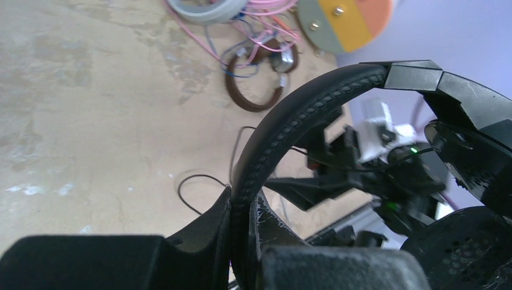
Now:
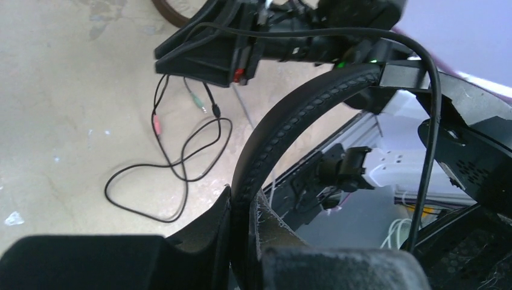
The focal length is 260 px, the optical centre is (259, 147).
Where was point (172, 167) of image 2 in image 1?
hidden
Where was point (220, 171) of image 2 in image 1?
hidden
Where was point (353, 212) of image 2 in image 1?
out of view
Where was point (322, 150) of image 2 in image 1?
[335, 229]
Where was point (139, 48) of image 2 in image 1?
[208, 116]
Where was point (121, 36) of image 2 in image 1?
[198, 105]
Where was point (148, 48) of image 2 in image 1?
[215, 117]
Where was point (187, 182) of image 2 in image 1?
hidden
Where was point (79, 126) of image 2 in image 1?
[152, 166]
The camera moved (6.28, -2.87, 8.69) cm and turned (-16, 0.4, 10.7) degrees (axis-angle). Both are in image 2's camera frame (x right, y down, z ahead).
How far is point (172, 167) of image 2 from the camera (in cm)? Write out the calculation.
In image 1: hidden, so can't triangulate
Depth ~ 44.2 cm
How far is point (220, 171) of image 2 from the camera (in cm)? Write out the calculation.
In image 1: hidden, so can't triangulate
Depth ~ 49.5 cm
